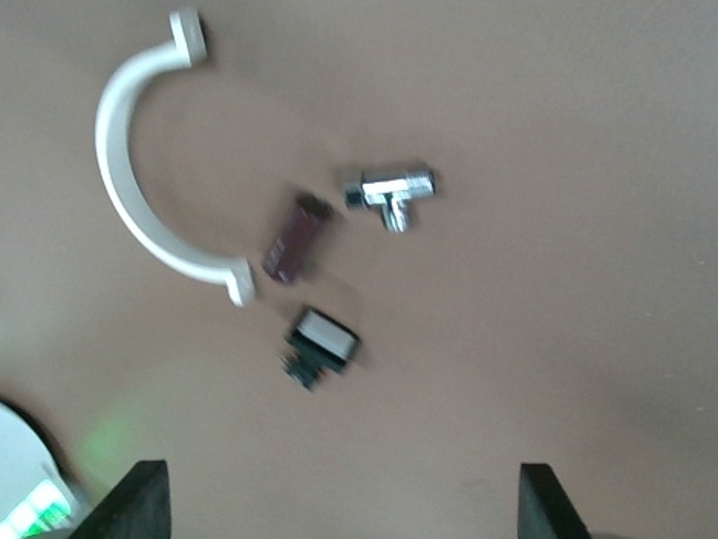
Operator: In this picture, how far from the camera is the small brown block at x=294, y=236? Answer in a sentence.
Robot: From the lens, the small brown block at x=294, y=236 is about 406 mm away.
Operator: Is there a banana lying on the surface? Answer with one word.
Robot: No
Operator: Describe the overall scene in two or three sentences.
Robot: A few small hardware-like parts lie on a plain brownish surface, including a curved white piece, a shiny T-shaped metal part, a dark reddish-brown cylinder and a small black part with a pale top. Two dark gripper fingers show at the bottom edge. A round white object with a green glow is partly visible in the lower left corner.
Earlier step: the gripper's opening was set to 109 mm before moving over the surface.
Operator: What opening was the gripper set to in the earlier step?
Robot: The gripper's opening was set to 109 mm.
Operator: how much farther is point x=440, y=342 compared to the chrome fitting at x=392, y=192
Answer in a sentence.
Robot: Subtracting the depth of the chrome fitting at x=392, y=192 from that of point x=440, y=342 gives 61 mm.
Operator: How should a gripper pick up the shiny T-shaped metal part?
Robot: Grip it firmly across its straight main body, since the smooth metal could slip or roll.
